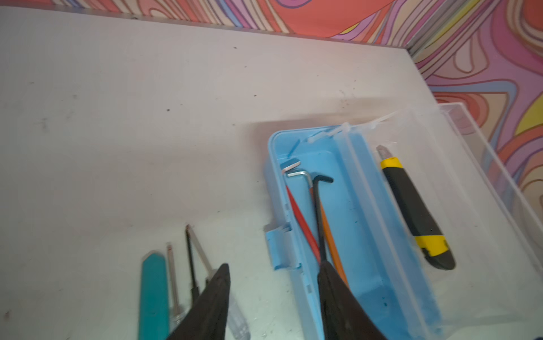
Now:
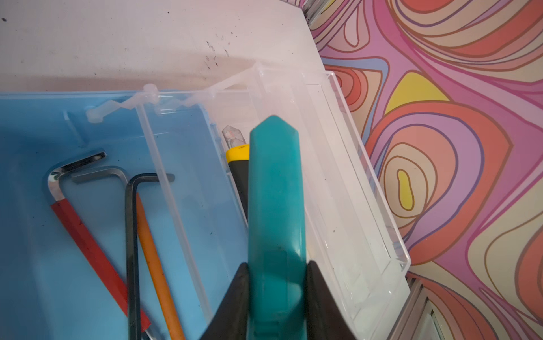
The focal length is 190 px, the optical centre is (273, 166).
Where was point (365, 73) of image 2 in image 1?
[484, 96]
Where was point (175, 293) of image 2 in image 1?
[338, 255]
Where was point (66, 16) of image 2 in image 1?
[275, 89]
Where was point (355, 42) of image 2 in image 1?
[468, 69]
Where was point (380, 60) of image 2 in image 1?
[504, 82]
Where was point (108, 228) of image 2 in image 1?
[303, 205]
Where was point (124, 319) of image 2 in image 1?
[315, 260]
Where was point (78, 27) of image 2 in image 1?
[280, 94]
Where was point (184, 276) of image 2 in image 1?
[343, 245]
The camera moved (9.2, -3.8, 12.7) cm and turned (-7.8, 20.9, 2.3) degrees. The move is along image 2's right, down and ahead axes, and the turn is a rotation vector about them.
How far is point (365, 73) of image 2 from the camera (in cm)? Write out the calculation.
Same point in image 1: (484, 96)
Lens distortion: small, but non-square pixels can throw off triangulation
Depth ≈ 48.3 cm
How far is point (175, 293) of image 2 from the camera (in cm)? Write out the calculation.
Same point in image 1: (338, 255)
Lens distortion: small, but non-square pixels can throw off triangulation
Depth ≈ 19.3 cm
